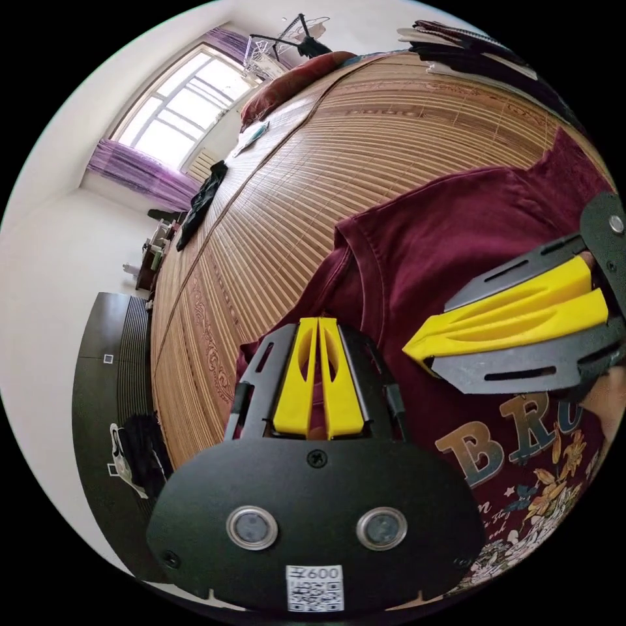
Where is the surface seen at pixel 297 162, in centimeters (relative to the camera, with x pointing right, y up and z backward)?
(-3.7, 32.5, -30.2)

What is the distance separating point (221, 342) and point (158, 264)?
1.882 metres

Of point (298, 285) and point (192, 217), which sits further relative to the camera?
point (192, 217)

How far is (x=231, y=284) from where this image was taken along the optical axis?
32.5 centimetres

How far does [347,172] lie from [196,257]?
509mm

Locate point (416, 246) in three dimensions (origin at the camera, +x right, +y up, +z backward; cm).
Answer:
(9.6, 6.8, -15.2)

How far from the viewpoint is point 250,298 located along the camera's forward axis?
0.283 meters

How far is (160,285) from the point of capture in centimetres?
108.1

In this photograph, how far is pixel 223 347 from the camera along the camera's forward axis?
308 millimetres

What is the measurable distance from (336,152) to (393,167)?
13.1cm

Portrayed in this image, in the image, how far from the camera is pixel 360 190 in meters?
0.203

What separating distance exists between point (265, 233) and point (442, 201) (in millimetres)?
273

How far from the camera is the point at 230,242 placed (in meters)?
0.373

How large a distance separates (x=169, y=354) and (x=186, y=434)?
0.301 meters

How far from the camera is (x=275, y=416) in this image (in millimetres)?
65

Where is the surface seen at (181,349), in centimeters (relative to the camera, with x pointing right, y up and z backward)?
(-39.1, -9.2, -44.9)

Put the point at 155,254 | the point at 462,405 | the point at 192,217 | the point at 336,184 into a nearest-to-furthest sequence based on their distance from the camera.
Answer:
1. the point at 462,405
2. the point at 336,184
3. the point at 192,217
4. the point at 155,254

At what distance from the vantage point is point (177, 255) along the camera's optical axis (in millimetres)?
798

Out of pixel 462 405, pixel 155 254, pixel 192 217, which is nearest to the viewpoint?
pixel 462 405

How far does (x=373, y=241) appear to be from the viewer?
173 mm

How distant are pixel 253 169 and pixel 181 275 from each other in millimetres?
473

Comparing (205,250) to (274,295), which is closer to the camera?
(274,295)

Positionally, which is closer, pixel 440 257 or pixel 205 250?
pixel 440 257
